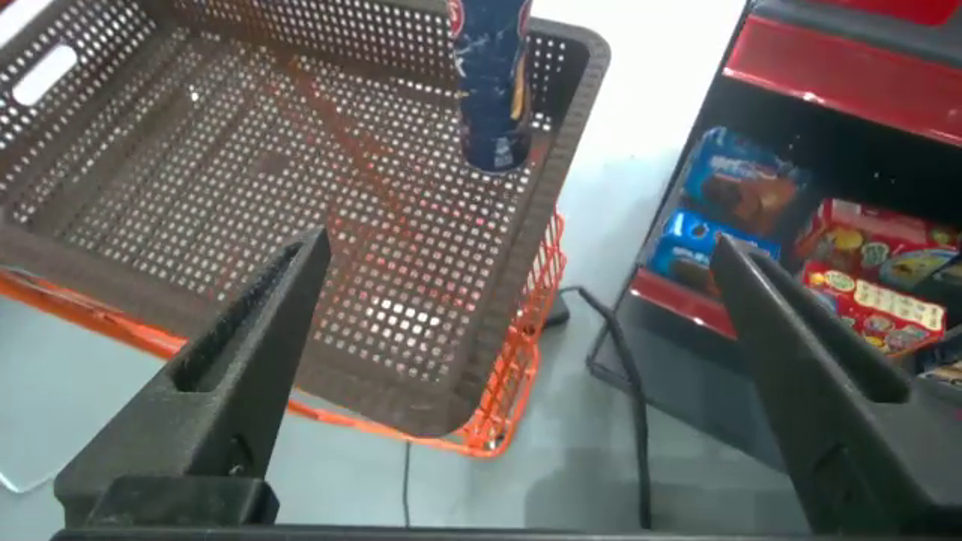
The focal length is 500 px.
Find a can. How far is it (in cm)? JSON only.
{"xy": [493, 81], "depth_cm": 34.5}
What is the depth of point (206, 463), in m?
0.07
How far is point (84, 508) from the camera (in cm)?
6.4
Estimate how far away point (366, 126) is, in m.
0.48
